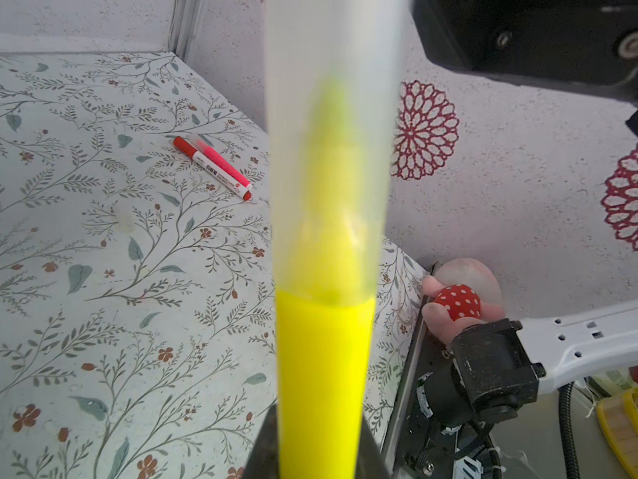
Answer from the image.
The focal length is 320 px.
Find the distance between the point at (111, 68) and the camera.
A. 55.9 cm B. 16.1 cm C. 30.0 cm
A. 55.9 cm
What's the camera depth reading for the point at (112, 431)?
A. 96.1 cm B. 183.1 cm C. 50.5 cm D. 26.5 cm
D. 26.5 cm
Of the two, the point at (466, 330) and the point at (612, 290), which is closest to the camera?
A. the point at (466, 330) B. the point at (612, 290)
A. the point at (466, 330)
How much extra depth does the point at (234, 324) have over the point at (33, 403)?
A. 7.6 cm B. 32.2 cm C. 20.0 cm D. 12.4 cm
D. 12.4 cm
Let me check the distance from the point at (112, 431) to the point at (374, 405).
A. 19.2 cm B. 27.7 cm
B. 27.7 cm
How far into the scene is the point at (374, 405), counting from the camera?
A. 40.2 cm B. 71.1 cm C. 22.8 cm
A. 40.2 cm
